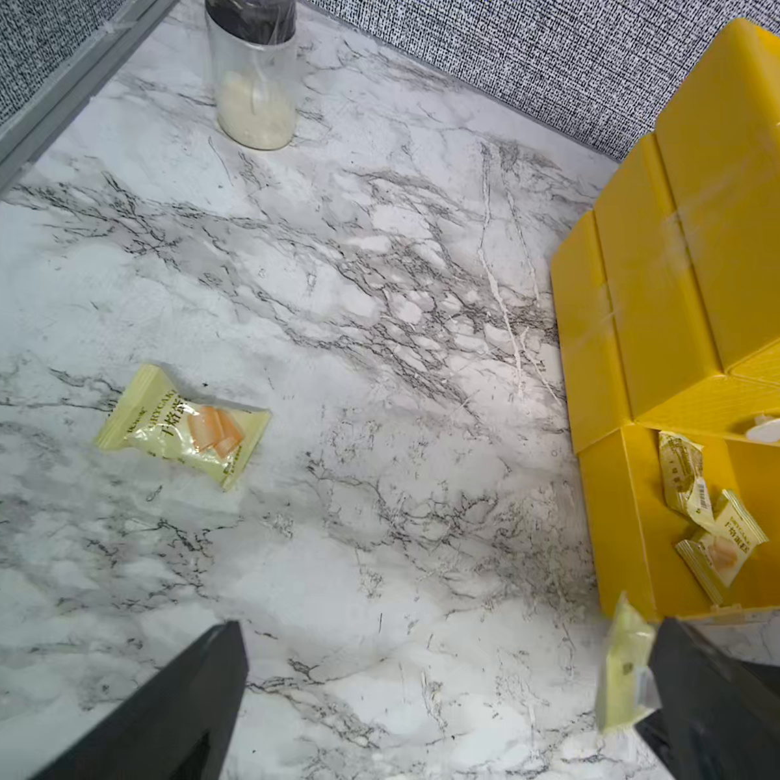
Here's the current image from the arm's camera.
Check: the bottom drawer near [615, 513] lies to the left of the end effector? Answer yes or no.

no

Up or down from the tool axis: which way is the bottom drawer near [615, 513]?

The gripper should go down.

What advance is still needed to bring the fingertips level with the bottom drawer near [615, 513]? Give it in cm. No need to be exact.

19cm more.

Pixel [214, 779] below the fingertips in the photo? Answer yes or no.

Yes.

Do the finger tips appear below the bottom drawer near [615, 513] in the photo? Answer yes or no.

Yes.

